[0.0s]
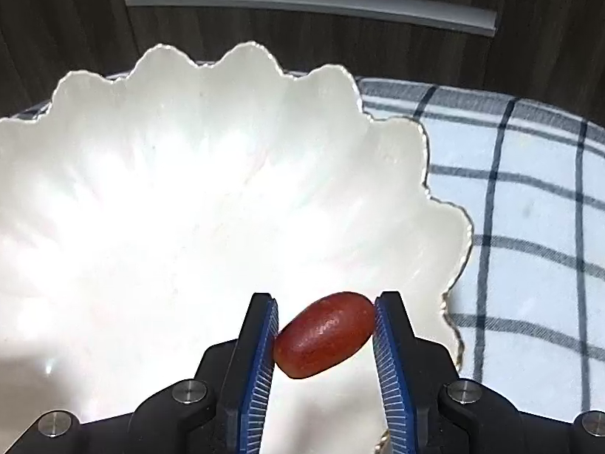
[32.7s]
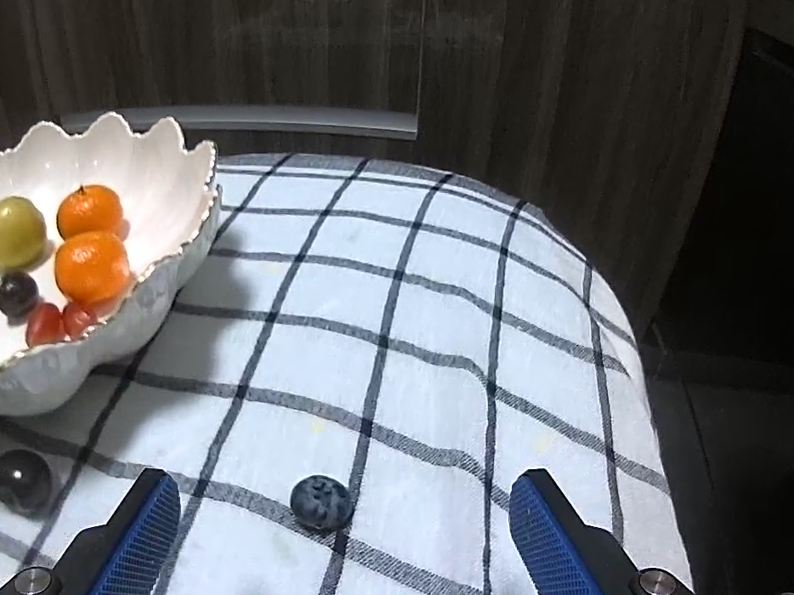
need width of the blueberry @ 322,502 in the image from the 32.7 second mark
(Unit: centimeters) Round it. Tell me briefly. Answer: Around 2 cm, I'd say.
